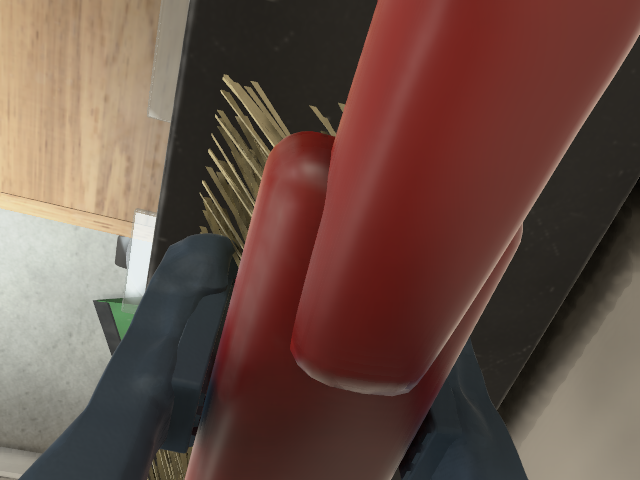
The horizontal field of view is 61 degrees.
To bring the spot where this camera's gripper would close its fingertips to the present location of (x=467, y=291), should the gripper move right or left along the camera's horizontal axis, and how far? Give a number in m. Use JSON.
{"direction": "right", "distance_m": 0.020}

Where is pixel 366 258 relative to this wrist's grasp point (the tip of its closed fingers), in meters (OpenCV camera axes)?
(0.008, -0.012, -0.062)

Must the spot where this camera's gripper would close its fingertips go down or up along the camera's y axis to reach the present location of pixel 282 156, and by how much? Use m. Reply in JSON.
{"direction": "up", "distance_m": 0.024}

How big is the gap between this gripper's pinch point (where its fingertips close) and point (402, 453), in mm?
41

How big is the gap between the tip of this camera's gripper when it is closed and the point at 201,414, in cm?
3.7

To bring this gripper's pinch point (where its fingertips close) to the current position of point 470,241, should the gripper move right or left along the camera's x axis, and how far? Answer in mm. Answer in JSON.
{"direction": "right", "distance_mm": 19}

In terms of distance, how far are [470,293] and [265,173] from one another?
0.096 feet

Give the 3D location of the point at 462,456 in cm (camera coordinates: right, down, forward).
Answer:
(2.3, 3.5, 8.8)

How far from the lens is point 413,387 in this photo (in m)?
0.07

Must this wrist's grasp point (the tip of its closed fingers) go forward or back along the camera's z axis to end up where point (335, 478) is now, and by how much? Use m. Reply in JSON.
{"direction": "back", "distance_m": 0.033}

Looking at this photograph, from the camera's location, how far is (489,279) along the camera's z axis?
7.2 centimetres

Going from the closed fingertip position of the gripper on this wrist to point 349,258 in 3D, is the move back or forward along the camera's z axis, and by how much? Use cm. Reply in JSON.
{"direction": "back", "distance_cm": 6.1}

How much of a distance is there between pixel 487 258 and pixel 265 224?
2.7 cm

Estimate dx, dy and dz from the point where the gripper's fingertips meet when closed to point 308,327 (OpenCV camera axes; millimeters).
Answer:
(1, -3, -54)

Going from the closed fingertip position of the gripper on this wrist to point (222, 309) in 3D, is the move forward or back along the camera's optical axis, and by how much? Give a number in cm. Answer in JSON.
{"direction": "back", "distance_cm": 2.3}

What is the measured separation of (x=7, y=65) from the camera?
18.02 inches

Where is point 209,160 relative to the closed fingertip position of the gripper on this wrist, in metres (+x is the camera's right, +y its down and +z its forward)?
(-0.035, -0.040, 0.062)

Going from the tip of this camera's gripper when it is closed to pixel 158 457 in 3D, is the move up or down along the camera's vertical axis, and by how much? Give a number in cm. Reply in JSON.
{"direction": "down", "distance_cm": 5.1}

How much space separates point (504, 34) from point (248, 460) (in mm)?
71

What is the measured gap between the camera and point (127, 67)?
460mm
